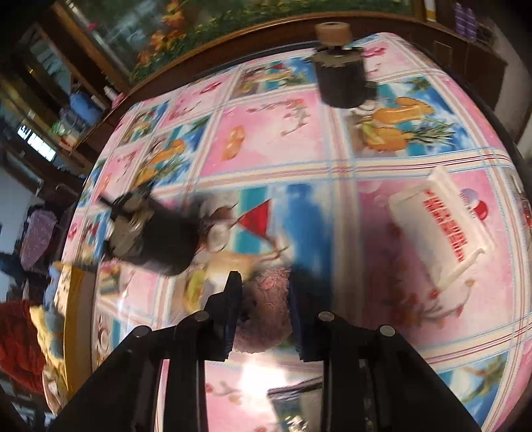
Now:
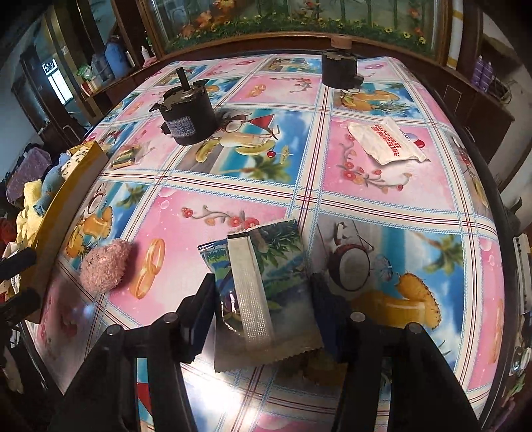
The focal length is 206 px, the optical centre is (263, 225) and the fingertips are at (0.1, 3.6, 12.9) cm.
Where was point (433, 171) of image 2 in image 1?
[499, 262]
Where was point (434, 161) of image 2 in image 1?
[500, 242]
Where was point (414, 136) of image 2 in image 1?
[473, 195]
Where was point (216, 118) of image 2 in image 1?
[191, 217]
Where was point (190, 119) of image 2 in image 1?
[154, 259]
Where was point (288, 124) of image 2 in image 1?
[297, 220]
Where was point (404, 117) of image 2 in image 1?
[454, 153]
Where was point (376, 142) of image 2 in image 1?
[434, 243]
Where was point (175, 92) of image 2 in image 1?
[118, 214]
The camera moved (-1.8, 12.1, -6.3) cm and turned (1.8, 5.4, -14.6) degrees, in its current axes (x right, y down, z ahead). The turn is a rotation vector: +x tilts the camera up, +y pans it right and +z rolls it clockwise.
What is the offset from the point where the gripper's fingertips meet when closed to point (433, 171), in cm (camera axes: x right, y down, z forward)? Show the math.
Same point in image 1: (499, 262)
Lens distortion: too large to triangulate
Estimated depth ≈ 14.2 cm
Right of the camera ≈ 16.4 cm
Down from the camera ≈ -5.2 cm
Offset = (right, down, depth) - fingertips = (16.4, -5.2, 14.2) - (0.1, 3.6, 12.9) = (16.3, -8.8, 1.3) cm
Between the fingers? no
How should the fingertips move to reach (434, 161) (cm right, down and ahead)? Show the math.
Same point in image 1: (500, 242)
Lens distortion: too large to triangulate
Estimated depth ≈ 14.6 cm
Right of the camera ≈ 17.3 cm
Down from the camera ≈ -6.4 cm
Offset = (right, down, depth) - fingertips = (17.3, -6.4, 14.6) - (0.1, 3.6, 12.9) = (17.2, -10.0, 1.7) cm
Between the fingers? no
